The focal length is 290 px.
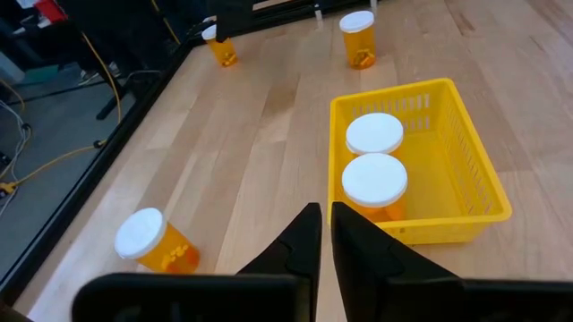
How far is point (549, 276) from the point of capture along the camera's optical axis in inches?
7.55

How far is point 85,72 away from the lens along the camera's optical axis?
319.4 centimetres

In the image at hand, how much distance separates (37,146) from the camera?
2.489m

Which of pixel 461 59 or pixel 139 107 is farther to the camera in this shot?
pixel 139 107

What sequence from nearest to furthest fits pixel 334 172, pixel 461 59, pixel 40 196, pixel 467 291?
pixel 467 291, pixel 334 172, pixel 461 59, pixel 40 196

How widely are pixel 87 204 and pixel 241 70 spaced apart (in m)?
0.316

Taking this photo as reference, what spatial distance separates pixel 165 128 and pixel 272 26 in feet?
1.040

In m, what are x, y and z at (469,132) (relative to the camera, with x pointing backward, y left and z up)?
(-0.221, -0.139, 0.025)

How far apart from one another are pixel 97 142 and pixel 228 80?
220.0 centimetres

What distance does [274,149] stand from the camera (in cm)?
35.2

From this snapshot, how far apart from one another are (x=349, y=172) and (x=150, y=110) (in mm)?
427

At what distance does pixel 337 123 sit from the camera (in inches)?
10.70

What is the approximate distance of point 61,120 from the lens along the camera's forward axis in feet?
8.884

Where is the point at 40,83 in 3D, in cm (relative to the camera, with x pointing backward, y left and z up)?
(-351.5, 304.3, 99.6)

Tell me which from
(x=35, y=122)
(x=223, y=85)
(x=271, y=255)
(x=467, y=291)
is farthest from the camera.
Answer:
(x=35, y=122)

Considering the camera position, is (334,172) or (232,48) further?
(232,48)

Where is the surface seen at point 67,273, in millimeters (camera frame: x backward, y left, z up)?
(-314, 242, -119)

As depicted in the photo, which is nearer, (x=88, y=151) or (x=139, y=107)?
(x=139, y=107)

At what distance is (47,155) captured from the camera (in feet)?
7.636

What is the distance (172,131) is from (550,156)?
453 mm

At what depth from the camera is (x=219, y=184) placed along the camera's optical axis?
0.338 meters

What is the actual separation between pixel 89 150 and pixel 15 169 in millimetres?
727

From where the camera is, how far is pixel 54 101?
3082 mm
